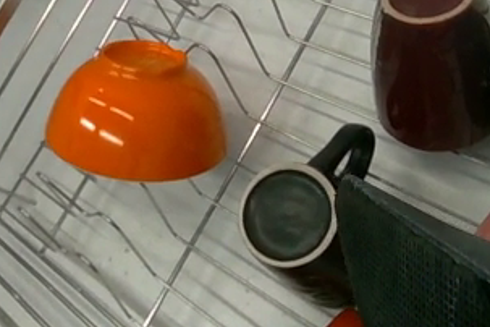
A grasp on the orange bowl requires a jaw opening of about 10.3 cm.
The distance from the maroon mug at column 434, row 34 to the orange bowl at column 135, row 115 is 16.1 cm.
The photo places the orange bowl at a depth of 36.0 cm.
